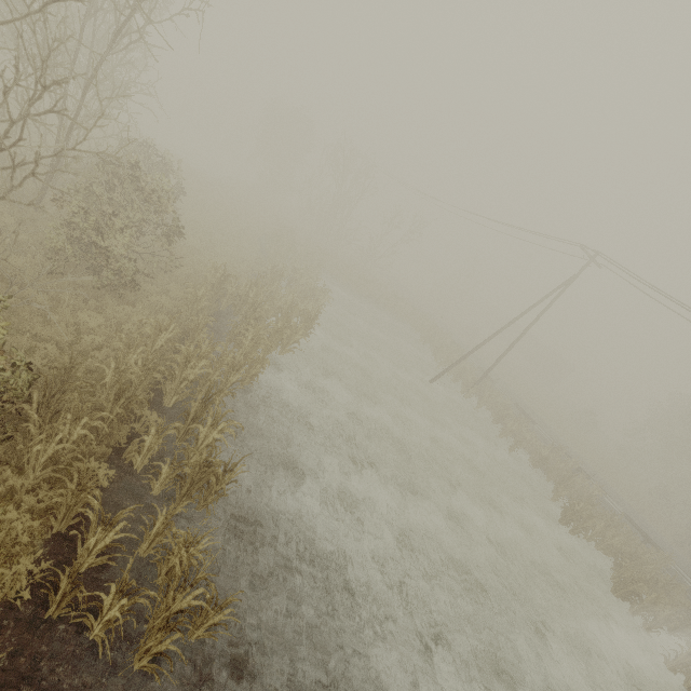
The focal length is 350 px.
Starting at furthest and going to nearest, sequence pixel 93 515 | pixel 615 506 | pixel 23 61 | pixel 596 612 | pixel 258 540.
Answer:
pixel 615 506, pixel 596 612, pixel 23 61, pixel 258 540, pixel 93 515

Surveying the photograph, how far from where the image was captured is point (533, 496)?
1891 centimetres

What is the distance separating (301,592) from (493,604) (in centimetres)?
688

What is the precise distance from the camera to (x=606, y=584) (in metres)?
15.8

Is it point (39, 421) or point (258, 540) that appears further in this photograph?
point (258, 540)

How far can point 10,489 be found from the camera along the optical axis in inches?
220

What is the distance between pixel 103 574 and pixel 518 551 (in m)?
14.3

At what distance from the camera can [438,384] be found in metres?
25.0

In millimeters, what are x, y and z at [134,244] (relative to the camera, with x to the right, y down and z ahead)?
(-7035, -3365, 11516)

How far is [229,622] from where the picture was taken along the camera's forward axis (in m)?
6.07

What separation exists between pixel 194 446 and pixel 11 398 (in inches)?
129

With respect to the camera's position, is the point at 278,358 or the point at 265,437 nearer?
the point at 265,437

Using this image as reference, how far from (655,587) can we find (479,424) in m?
10.8

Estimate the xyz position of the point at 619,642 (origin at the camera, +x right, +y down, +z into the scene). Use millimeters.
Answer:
(10150, 11031, 12812)

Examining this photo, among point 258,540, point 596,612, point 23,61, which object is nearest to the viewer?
point 258,540

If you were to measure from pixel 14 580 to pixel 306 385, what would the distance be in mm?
9902

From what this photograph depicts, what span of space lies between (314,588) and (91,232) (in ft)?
35.2

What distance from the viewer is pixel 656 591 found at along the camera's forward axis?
54.3ft

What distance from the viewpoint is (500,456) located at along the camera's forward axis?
20.8 m

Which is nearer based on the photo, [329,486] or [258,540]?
[258,540]

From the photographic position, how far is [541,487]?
20.5 meters

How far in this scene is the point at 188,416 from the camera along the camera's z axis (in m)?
7.84
